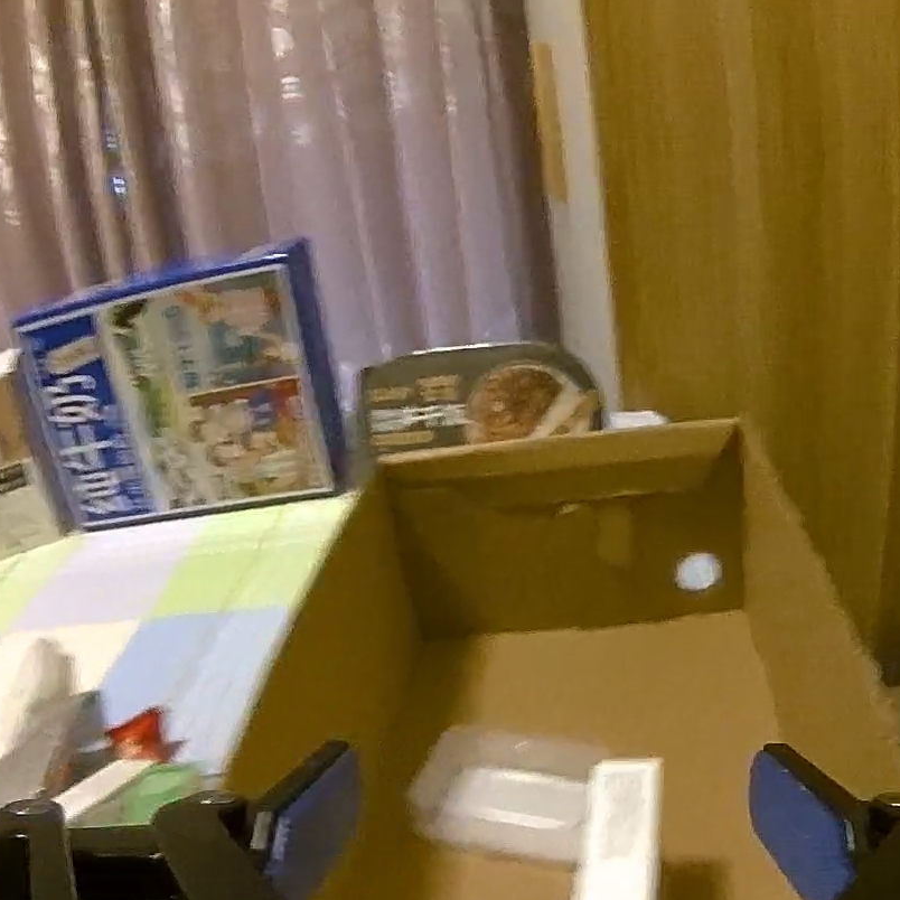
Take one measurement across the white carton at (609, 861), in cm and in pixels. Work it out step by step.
Real size ≈ 2.9 cm
Edges: (578, 859), (660, 865)
Size in the image = √((660 − 578)² + (865 − 859)²) = 82 px
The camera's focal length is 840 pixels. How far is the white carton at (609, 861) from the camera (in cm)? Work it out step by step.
Depth = focal length × real size ÷ size in the image = 840 × 2.9 ÷ 82 = 29.7 cm
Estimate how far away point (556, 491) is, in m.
0.48
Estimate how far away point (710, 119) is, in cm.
69.5
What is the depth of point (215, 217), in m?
1.45
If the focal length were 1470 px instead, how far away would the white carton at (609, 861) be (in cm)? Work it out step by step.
Depth = focal length × real size ÷ size in the image = 1470 × 2.9 ÷ 82 = 52.0 cm
